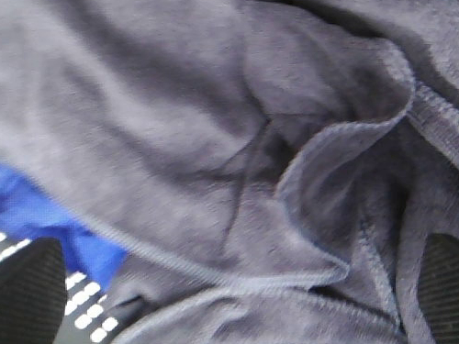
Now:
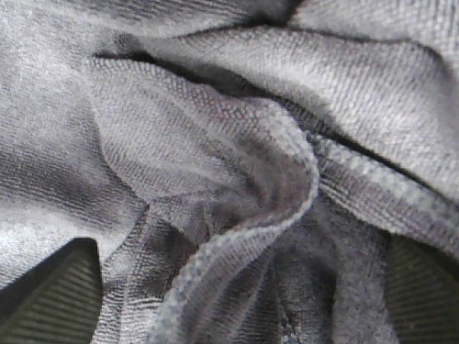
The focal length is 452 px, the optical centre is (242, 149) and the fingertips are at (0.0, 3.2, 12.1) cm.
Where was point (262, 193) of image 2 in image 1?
[361, 117]
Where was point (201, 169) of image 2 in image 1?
[317, 94]
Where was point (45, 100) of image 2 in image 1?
[209, 31]
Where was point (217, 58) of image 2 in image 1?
[351, 5]
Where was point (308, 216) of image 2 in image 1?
[395, 142]
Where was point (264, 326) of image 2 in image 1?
[347, 217]
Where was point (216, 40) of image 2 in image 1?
out of view
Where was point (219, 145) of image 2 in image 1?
[336, 75]
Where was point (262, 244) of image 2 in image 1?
[360, 147]
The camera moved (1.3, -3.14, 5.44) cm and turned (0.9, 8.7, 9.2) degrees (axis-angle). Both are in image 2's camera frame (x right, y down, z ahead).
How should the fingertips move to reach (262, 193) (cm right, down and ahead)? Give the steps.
Same point in image 1: (361, 117)
Lens distortion: small
With the camera's turn undone = (361, 117) rotated by (-0.9, -8.7, -9.2) degrees = (284, 112)
Shift in y = 112 - 193 = -81 px
Pixels from centre = 112 - 149 = -37 px
Depth = (focal length · move down - pixels from centre · move ahead) / shift = (452 · (-3.14) - (-37) · 5.44) / (-81) = (-1419.28 - (-201.28)) / (-81) = -1218 / (-81) = 15.0 cm
Right of the camera = (x - centre x) · depth / focal length = (262 - 242) · 15.0 / 452 = 0.7 cm
Down from the camera = (y - centre y) · depth / focal length = (193 - 149) · 15.0 / 452 = 1.5 cm
Offset = (right, down, depth) - fingertips = (0.7, 1.5, 15.0) - (0.0, 3.2, 12.1) = (0.7, -1.7, 2.9) cm
Between the fingers? no
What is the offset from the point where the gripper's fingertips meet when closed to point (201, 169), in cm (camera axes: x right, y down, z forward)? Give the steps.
Same point in image 1: (317, 94)
Lens distortion: small
With the camera's turn undone = (317, 94) rotated by (-0.9, -8.7, -9.2) degrees = (239, 96)
Shift in y = 96 - 169 = -73 px
Pixels from centre = 96 - 149 = -53 px
Depth = (focal length · move down - pixels from centre · move ahead) / shift = (452 · (-3.14) - (-53) · 5.44) / (-73) = (-1419.28 - (-288.32)) / (-73) = -1130.96 / (-73) = 15.5 cm
Right of the camera = (x - centre x) · depth / focal length = (201 - 242) · 15.5 / 452 = -1.4 cm
Down from the camera = (y - centre y) · depth / focal length = (169 - 149) · 15.5 / 452 = 0.7 cm
Offset = (right, down, depth) - fingertips = (-1.4, 0.7, 15.5) - (0.0, 3.2, 12.1) = (-1.4, -2.5, 3.4) cm
Between the fingers? no
